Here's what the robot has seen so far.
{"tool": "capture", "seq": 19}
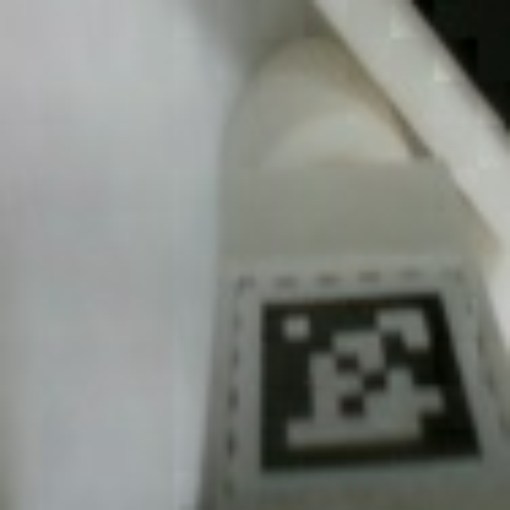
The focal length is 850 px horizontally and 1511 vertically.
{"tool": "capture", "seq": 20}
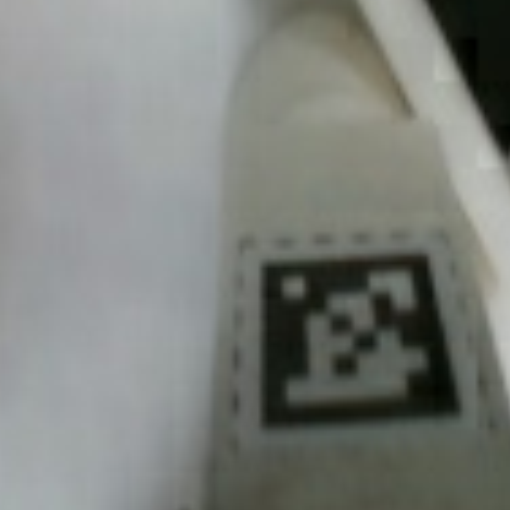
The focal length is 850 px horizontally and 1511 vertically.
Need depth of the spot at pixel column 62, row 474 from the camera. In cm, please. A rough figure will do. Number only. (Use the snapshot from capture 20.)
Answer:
17
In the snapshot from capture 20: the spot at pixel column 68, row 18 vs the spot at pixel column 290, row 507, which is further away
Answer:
spot at pixel column 68, row 18
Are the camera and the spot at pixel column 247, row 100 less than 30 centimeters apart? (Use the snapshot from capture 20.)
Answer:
yes
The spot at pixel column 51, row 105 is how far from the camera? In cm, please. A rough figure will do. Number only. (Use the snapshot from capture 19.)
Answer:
15
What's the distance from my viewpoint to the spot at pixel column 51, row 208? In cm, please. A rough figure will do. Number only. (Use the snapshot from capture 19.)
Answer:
15
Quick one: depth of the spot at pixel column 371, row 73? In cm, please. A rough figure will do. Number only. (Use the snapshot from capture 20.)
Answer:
13
